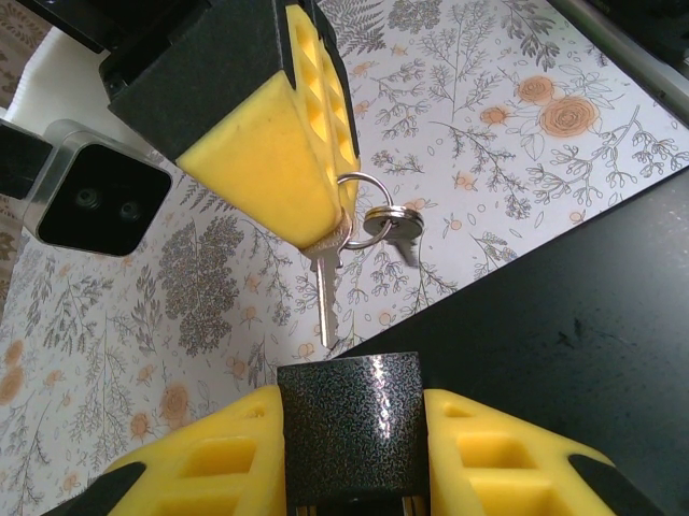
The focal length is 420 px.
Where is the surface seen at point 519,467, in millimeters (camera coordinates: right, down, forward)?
(29, 35, 70)

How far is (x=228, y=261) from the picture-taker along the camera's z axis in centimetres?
40.1

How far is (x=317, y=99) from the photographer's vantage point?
11.0 centimetres

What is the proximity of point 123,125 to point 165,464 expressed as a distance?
14.0 cm

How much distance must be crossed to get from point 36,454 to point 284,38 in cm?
47.2

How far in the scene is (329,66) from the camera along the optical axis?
0.13 m

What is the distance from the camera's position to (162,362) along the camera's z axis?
14.98 inches

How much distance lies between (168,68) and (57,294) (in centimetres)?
49.5

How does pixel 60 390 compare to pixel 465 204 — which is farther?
pixel 60 390

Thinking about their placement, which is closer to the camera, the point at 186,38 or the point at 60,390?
the point at 186,38

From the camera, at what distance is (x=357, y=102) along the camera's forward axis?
424mm

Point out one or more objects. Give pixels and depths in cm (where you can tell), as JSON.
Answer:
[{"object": "ring", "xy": [364, 206]}, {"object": "black box", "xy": [570, 323]}, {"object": "floral table", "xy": [517, 106], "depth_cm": 34.4}]

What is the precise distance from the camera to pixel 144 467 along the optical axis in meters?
0.06

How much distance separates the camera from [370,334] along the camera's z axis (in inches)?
12.15

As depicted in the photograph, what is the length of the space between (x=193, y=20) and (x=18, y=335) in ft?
1.74

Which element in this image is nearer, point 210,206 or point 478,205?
point 478,205

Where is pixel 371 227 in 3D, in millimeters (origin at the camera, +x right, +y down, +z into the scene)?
(6, -9, 115)

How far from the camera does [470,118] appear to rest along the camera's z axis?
358 mm
